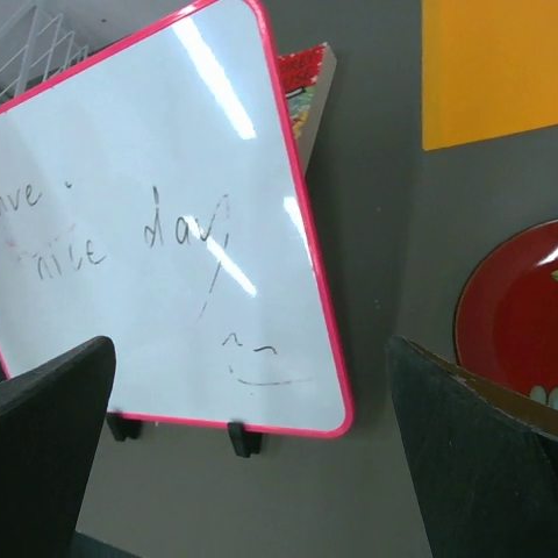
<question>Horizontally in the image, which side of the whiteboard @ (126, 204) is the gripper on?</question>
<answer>Right</answer>
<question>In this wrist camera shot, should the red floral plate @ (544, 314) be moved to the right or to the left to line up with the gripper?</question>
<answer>Left</answer>
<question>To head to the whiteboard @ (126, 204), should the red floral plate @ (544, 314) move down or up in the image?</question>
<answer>Up</answer>
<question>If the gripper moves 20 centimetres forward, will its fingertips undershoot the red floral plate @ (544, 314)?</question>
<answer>No</answer>
